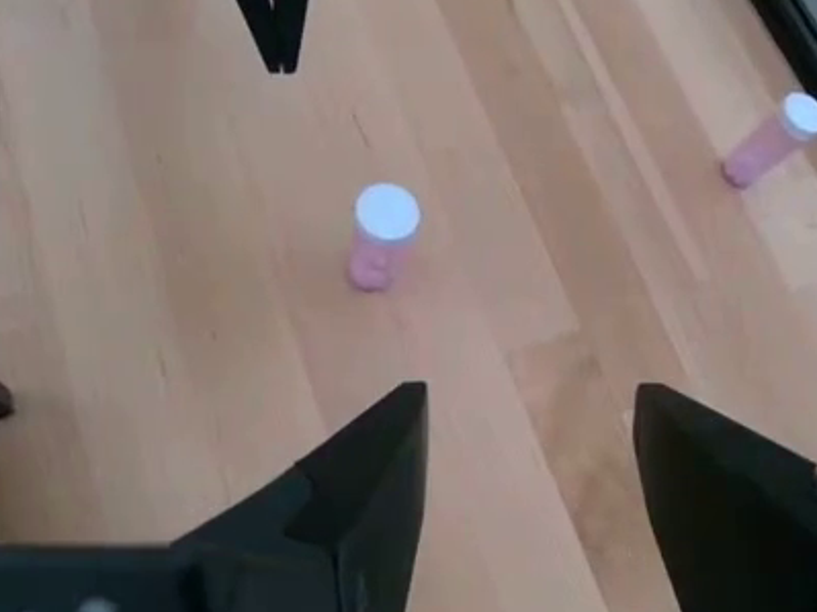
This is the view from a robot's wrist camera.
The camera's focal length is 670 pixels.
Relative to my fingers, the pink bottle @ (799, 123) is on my right.
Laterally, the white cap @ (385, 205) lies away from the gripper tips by 4.1 cm left.
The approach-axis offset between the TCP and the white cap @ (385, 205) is 17.7 cm.
